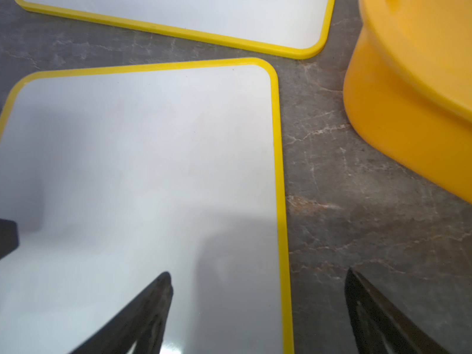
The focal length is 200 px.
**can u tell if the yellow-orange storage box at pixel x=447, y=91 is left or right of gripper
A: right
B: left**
A

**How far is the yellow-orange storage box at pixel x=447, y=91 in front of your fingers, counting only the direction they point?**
0.3 inches

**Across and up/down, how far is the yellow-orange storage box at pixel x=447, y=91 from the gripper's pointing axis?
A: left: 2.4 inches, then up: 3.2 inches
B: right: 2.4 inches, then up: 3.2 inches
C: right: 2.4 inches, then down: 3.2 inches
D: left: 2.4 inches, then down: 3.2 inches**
B

